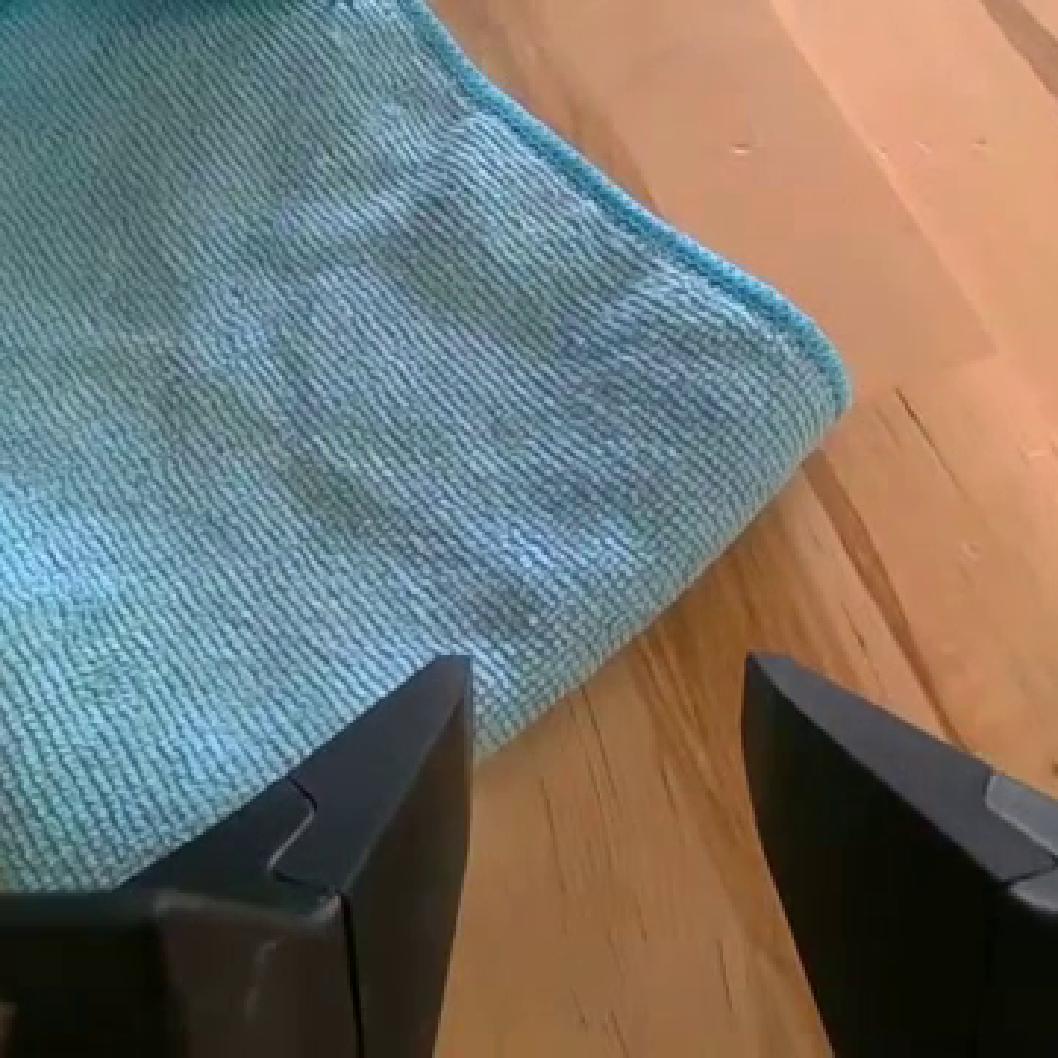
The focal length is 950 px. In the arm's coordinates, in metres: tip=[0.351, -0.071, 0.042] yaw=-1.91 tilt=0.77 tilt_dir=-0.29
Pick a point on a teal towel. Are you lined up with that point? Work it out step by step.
Teal towel: at (201, 383)
Spot straight below the gripper: (604, 769)
Offset right in the image ≈ -0.070 m
Offset up in the image ≈ 0.066 m
Image right, in the arm's axes = (cos(yaw), sin(yaw)) = (cos(-1.91), sin(-1.91)) = (-0.333, -0.943)
Image up, in the arm's axes = (-sin(yaw), cos(yaw)) = (0.943, -0.333)
Move = offset right * image right + offset up * image up = -0.070 * (-0.333, -0.943) + 0.066 * (0.943, -0.333) = (0.086, 0.044) m
Goal = tip + move = (0.351, -0.071) + (0.086, 0.044) = (0.437, -0.027) m
Length of the move = sqrt(0.086^2 + 0.044^2) = 0.097 m
Lined up (within 0.02 m)? 0.097 >= 0.02, so no
